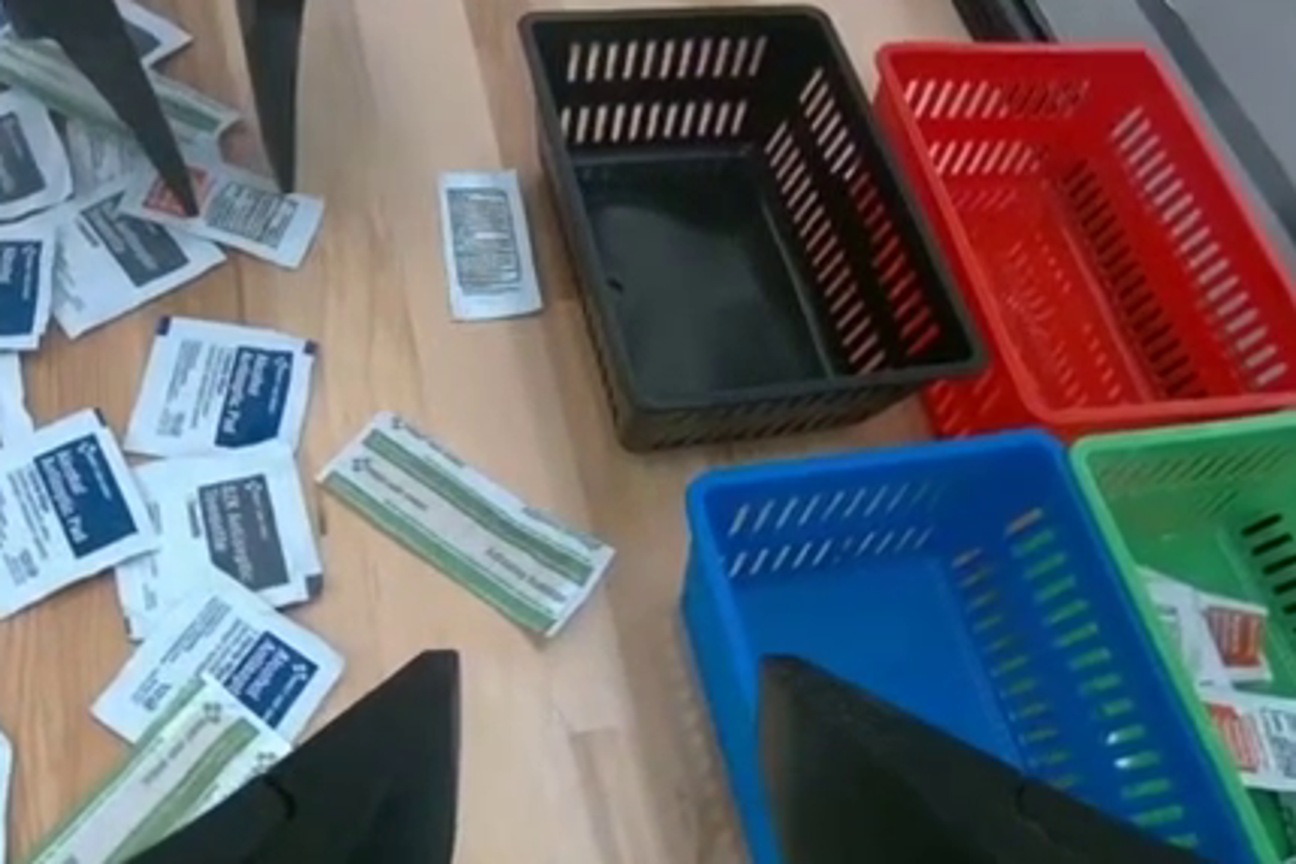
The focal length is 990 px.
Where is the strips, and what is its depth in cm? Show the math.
Pixel: (463, 521)
Opposite edges: (342, 448), (588, 601)
Size in pixels = √((588 − 342)² + (601 − 448)²) = 290 px
True size ≈ 9.0 cm
Depth = focal length × true size ÷ size in pixels = 990 × 9.0 ÷ 290 = 30.7 cm
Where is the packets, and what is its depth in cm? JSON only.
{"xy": [49, 521], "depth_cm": 28.1}
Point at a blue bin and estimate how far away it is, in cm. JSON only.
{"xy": [925, 623], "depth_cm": 30.5}
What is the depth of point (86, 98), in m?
0.350
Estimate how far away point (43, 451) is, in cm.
29.0
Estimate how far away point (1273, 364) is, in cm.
31.6
